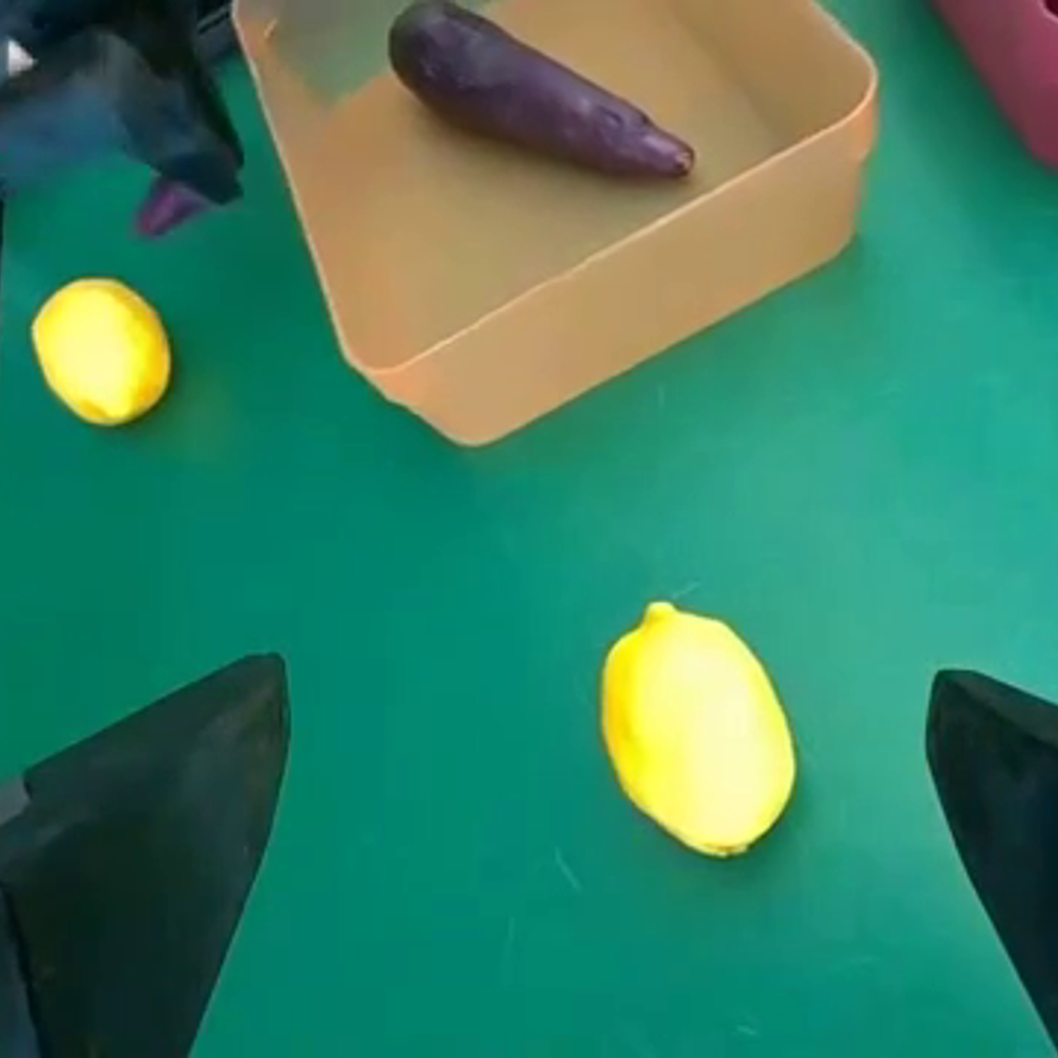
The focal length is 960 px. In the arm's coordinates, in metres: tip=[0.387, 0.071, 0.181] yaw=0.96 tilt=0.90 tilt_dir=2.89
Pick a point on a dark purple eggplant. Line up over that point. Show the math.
Dark purple eggplant: at (483, 77)
Where the gripper would land: (843, 874)
Error right in the picture: about -0.094 m
Error up in the picture: about 0.312 m
Picture right, in the arm's axes = (cos(yaw), sin(yaw)) = (cos(0.96), sin(0.96)) = (0.574, 0.819)
Picture up, in the arm's axes = (-sin(yaw), cos(yaw)) = (-0.819, 0.574)
Move = error right * picture right + error up * picture up = -0.094 * (0.574, 0.819) + 0.312 * (-0.819, 0.574) = (-0.309, 0.102) m
New position = tip + move = (0.387, 0.071) + (-0.309, 0.102) = (0.078, 0.173) m
Distance to move = sqrt((-0.309)^2 + 0.102^2) = 0.325 m
Lined up before the move (within 0.02 m)? 0.325 >= 0.02, so no
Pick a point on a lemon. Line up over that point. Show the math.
Lemon: at (697, 745)
Where the gripper would land: (843, 874)
Error right in the picture: about -0.026 m
Error up in the picture: about 0.028 m
Picture right, in the arm's axes = (cos(yaw), sin(yaw)) = (cos(0.96), sin(0.96)) = (0.574, 0.819)
Picture up, in the arm's axes = (-sin(yaw), cos(yaw)) = (-0.819, 0.574)
Move = error right * picture right + error up * picture up = -0.026 * (0.574, 0.819) + 0.028 * (-0.819, 0.574) = (-0.038, -0.005) m
New position = tip + move = (0.387, 0.071) + (-0.038, -0.005) = (0.349, 0.066) m
Distance to move = sqrt((-0.038)^2 + (-0.005)^2) = 0.038 m
Lined up before the move (within 0.02 m)? 0.038 >= 0.02, so no
